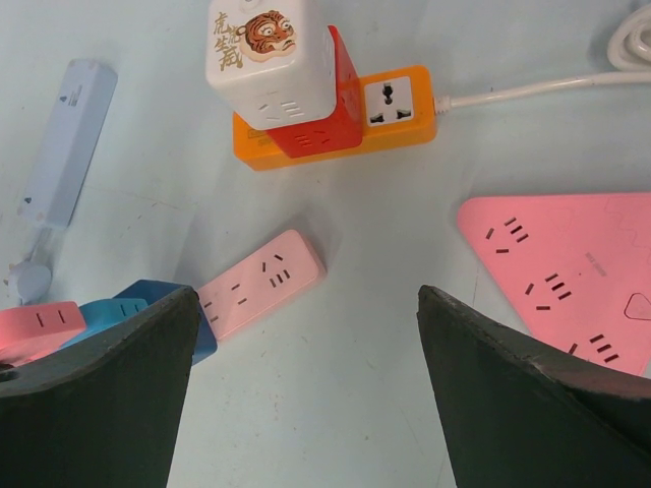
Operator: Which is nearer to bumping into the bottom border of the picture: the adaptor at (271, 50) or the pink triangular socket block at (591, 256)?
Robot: The pink triangular socket block.
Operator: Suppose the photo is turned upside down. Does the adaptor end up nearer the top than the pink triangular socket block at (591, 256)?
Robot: No.
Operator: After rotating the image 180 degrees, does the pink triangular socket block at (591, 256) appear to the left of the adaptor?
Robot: Yes.
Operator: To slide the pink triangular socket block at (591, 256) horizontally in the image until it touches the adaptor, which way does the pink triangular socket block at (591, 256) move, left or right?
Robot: Left.
